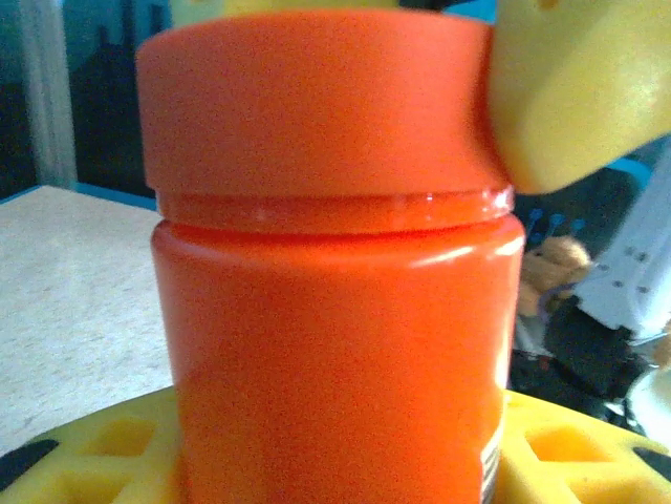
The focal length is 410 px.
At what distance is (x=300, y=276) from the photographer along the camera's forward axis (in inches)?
1.68

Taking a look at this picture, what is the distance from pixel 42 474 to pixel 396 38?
0.228 ft

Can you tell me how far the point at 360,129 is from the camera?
4.0cm

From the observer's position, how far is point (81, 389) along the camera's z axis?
0.357 metres

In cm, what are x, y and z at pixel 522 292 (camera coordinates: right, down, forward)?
(27.2, 6.0, 59.1)

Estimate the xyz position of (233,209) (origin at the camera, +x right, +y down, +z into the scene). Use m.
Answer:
(-0.011, -0.005, 0.045)

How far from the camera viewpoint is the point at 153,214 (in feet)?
2.172

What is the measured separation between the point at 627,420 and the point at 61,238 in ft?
2.355

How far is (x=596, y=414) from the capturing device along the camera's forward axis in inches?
15.66

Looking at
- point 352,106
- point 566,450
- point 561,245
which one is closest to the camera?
point 352,106

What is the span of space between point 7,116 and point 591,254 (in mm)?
944

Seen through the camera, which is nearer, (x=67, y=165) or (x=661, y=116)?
(x=661, y=116)

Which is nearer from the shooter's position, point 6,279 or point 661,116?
point 661,116

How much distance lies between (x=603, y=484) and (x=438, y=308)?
0.036 meters

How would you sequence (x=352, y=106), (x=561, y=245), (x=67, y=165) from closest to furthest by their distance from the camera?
(x=352, y=106) < (x=561, y=245) < (x=67, y=165)

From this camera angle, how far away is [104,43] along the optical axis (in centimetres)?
61.3

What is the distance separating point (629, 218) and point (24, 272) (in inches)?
24.78

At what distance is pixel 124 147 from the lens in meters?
0.687

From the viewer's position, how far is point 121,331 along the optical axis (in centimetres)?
42.6

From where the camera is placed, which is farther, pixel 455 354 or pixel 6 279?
pixel 6 279

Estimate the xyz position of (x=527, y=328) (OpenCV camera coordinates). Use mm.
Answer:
(286, 114, 604)

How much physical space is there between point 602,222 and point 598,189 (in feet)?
0.189

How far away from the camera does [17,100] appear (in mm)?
610
